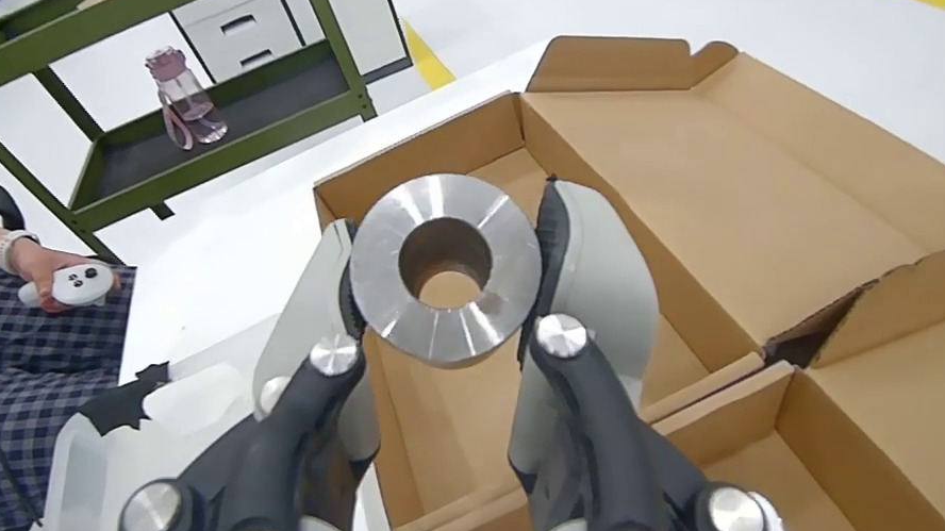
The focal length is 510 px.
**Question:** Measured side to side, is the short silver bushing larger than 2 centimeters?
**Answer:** Yes.

